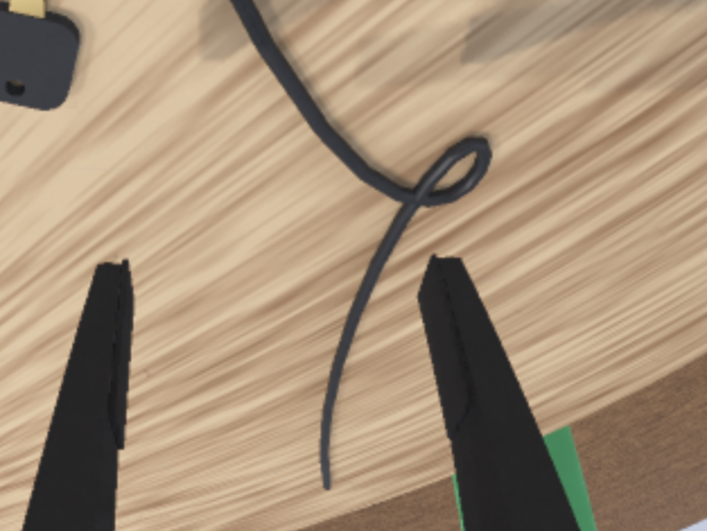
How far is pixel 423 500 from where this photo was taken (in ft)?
7.916

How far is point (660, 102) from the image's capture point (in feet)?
0.489

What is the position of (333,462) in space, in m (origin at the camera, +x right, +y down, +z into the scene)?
(-0.006, 0.077, 0.272)

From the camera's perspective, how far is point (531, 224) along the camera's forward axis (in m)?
0.175

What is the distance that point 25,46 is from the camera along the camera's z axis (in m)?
0.110

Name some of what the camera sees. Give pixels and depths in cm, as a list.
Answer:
- key (25, 21): 10.6 cm

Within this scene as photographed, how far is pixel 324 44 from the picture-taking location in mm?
124

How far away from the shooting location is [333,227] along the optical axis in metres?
0.164

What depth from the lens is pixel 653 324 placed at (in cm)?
22.7

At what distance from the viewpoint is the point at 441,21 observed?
0.124m

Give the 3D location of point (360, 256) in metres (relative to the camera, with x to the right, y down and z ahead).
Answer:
(0.002, -0.002, 0.174)
